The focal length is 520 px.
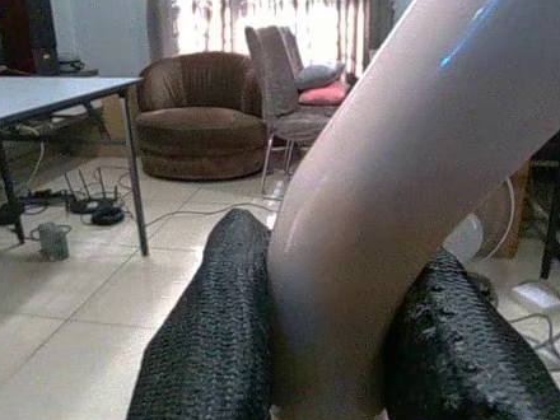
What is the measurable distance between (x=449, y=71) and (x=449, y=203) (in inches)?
0.66

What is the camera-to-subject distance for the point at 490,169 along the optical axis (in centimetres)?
6.6

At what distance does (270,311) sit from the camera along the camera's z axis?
0.078 metres

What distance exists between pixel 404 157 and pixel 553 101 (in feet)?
0.063

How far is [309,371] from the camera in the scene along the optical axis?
0.256 ft

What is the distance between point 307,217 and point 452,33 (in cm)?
3.0

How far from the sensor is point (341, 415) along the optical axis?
0.270 feet

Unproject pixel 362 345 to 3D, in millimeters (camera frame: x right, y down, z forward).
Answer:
(12, 20, 75)

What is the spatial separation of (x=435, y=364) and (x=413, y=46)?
0.133 ft

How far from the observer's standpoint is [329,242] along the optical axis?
70 mm

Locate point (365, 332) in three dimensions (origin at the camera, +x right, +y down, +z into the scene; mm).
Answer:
(12, 17, 74)

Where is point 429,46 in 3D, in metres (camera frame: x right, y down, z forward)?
(0.019, -0.021, 0.064)

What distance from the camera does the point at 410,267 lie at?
0.232ft

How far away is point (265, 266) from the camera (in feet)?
0.274

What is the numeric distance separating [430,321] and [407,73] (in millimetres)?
33

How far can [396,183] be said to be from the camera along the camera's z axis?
66mm

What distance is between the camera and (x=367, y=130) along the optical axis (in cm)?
6.8
